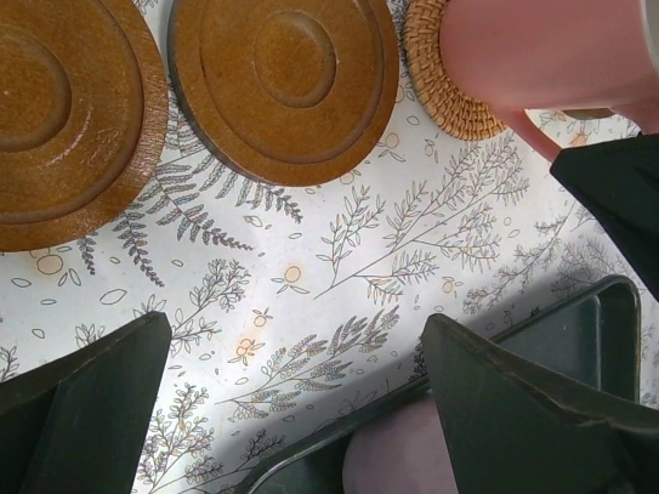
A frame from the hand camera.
Would you say the woven coaster near x=464, y=117 is left or right of the gripper? Answer in a sentence.
I'd say right.
Quick one: lateral offset from the jaws to the pink cup near x=539, y=37? Tell me briefly.
9.8 centimeters right, more or less.
How far in front of the end effector tip, along its axis, is the woven coaster near x=464, y=117? Tell me briefly.
Approximately 14.7 centimeters.
